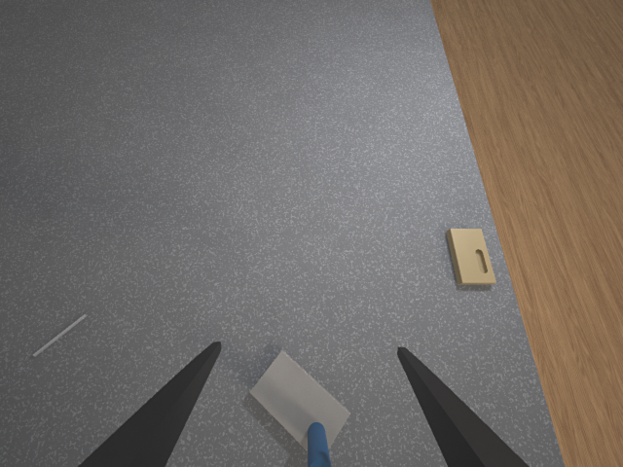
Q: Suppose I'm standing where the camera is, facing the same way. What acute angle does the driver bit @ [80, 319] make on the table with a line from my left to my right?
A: 45 deg.
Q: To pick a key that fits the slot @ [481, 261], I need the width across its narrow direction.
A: 1 centimetre.
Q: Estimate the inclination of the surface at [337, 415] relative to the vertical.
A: 90 deg.
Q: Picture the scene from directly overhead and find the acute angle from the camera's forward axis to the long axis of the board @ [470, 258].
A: 2 deg.
